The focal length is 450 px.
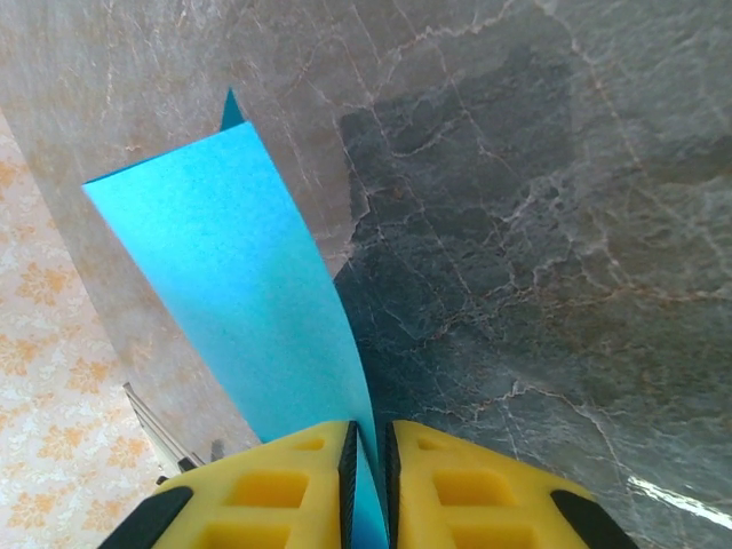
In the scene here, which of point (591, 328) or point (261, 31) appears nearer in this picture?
point (591, 328)

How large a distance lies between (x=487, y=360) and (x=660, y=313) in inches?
1.64

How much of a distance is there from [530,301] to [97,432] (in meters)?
0.72

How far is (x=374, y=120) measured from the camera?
10.4cm

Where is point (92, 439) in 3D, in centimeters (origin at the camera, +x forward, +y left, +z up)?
(63.2, 39.7, -24.1)

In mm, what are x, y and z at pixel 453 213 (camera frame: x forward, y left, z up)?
(98, -18, 13)

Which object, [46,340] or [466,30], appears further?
[46,340]

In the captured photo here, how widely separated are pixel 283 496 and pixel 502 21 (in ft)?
0.28

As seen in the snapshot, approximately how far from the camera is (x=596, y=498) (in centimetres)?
10.1

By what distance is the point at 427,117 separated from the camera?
93 millimetres

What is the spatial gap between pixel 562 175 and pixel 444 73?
0.03 m

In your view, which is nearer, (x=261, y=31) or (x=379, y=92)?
(x=379, y=92)

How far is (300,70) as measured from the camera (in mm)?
114

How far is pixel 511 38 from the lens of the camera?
0.244ft

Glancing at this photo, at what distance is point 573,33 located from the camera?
6.8 centimetres

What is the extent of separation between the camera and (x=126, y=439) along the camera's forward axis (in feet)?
2.18

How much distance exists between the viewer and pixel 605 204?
2.92 inches
